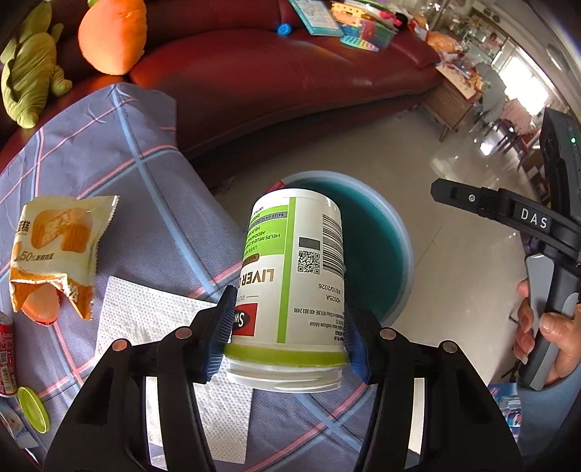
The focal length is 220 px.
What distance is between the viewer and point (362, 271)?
1.281ft

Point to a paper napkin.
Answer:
(153, 327)

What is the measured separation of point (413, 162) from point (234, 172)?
102.4cm

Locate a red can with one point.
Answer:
[7,352]

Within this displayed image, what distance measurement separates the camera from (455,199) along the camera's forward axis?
127 mm

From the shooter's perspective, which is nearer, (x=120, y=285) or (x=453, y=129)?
(x=120, y=285)

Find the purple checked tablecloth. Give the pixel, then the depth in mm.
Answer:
[109,156], 189 mm

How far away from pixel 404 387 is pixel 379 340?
0.024m

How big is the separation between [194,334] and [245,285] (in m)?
0.036

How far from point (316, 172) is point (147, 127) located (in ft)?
0.781

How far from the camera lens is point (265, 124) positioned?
1.646 feet

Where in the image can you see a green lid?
(33, 409)

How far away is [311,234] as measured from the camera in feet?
0.345

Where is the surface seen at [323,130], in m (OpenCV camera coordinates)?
(0.142, -0.378, 0.731)

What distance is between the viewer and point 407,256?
281mm

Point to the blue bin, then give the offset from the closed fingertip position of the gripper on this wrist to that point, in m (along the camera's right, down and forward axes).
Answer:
(399,232), offset (0.170, -0.039, 0.165)

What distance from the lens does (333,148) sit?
3.118 feet

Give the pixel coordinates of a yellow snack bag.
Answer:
(58, 243)

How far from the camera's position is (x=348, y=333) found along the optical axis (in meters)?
0.088

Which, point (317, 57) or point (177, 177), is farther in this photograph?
point (317, 57)

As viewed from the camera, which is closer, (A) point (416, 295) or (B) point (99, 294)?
(B) point (99, 294)

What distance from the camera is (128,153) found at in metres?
0.195

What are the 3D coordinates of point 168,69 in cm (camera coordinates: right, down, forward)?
(-28.7, -41.4, 38.5)
